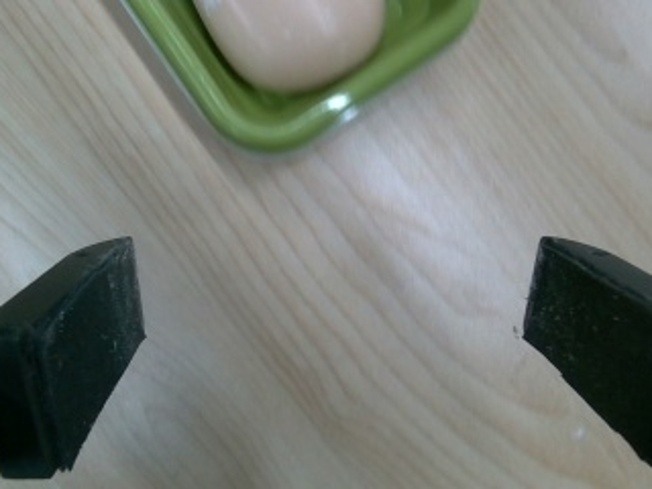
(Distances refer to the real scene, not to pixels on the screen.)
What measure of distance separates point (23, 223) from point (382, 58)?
13.8 cm

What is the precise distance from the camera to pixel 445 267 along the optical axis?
0.17 meters

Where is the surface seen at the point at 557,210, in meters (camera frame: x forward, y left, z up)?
(0.171, -0.088, 0.013)

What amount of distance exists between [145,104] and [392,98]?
0.292 feet

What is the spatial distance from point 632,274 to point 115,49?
0.543ft

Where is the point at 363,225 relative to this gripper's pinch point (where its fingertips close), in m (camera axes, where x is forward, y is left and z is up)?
(0.053, -0.010, 0.016)

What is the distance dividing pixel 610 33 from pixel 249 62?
0.446 ft

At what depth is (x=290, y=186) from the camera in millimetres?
162

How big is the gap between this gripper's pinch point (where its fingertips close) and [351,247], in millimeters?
55

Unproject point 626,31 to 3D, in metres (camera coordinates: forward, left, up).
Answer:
(0.168, -0.111, 0.079)

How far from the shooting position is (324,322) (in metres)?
0.17

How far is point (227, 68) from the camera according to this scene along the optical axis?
138 mm

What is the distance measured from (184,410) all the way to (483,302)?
0.400 ft

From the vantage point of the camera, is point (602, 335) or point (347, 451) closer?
point (602, 335)

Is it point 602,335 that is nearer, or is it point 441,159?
point 602,335

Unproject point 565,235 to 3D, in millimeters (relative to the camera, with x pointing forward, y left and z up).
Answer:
(172, -91, 3)

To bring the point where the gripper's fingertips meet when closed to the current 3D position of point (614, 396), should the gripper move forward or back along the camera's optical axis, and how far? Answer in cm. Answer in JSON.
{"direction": "back", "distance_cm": 3.8}

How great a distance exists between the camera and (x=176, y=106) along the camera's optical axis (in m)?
0.16

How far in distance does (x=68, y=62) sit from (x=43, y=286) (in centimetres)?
11.8

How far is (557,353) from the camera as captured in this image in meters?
0.09

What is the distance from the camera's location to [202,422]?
16.7 centimetres

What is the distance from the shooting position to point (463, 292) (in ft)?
0.56

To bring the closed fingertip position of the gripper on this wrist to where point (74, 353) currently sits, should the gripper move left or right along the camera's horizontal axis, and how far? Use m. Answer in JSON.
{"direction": "left", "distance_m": 0.044}

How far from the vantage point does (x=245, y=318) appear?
0.17m

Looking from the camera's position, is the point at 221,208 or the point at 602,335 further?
the point at 221,208
